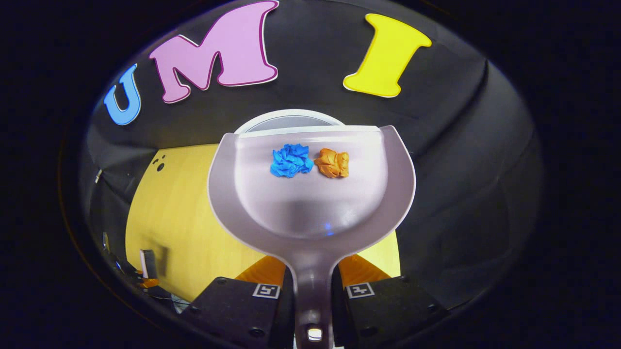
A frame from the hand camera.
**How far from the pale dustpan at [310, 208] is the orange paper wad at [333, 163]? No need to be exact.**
2 in

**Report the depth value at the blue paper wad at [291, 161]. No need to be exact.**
6 in

